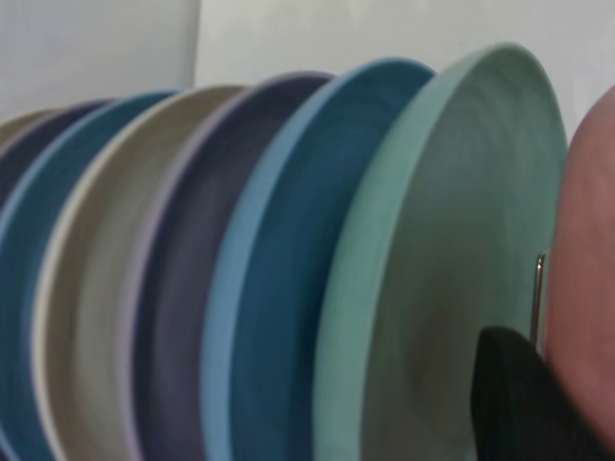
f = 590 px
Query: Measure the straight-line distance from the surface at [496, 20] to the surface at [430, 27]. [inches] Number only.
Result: 1.5
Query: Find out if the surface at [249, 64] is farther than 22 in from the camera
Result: no
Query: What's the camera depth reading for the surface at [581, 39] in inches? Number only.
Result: 11.8
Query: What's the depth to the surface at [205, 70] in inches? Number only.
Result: 18.0
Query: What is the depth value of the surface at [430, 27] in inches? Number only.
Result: 13.7
